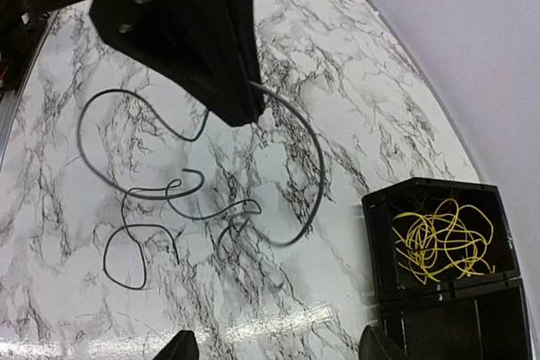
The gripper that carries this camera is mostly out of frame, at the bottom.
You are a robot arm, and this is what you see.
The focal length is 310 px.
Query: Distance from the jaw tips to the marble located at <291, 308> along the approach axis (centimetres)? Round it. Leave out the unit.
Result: 15
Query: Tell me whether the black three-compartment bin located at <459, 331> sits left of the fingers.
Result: No
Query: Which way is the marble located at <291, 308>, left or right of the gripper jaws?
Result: right
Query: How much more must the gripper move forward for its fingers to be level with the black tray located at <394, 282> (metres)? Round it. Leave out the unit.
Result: 0.15
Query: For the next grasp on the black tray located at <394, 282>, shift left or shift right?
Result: right
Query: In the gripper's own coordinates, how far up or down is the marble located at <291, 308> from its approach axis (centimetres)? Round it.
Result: 15 down
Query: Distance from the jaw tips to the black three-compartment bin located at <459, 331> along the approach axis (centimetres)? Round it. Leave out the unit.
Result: 14
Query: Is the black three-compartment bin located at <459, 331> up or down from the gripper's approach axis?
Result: down
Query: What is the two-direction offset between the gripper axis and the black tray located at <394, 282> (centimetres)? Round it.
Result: 12 right; 12 down
